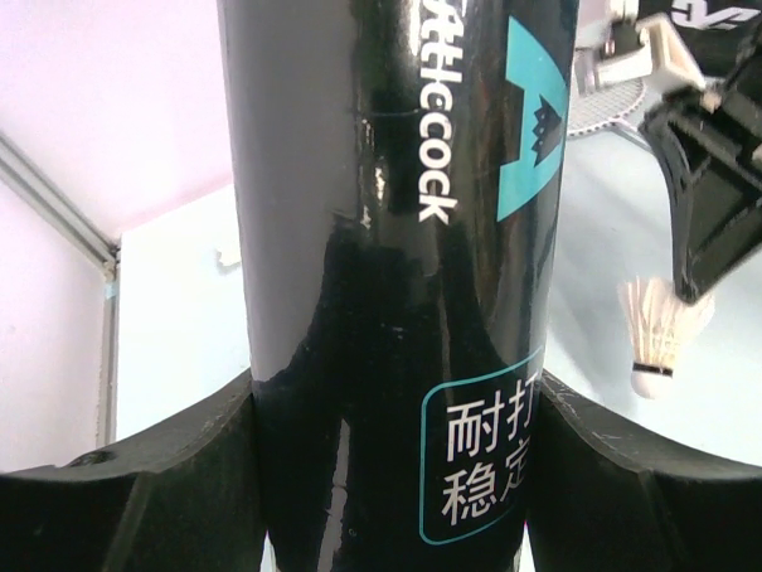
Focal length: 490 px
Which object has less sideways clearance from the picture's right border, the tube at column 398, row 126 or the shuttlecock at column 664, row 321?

the shuttlecock

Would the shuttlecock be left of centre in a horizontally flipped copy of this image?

yes

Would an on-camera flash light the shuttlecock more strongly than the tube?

no

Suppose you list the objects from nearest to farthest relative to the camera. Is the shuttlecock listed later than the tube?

yes

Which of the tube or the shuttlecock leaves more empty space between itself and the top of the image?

the shuttlecock

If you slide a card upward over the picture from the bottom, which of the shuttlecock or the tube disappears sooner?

the shuttlecock

